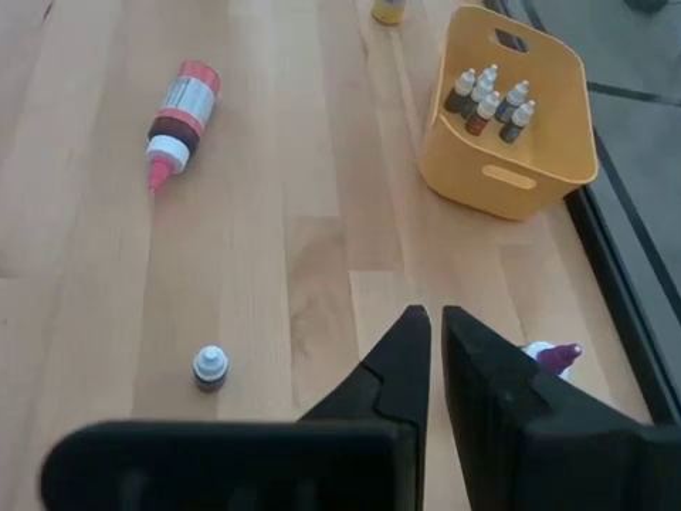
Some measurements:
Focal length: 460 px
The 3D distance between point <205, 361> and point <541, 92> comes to 44cm.
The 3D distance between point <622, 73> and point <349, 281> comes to 271cm.
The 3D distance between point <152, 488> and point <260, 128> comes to 39cm.
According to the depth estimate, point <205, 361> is 27cm from the camera.
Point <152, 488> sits 4cm from the camera.
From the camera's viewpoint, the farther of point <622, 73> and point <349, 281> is point <622, 73>.
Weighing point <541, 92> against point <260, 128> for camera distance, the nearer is point <260, 128>.
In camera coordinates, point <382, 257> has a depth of 37cm.
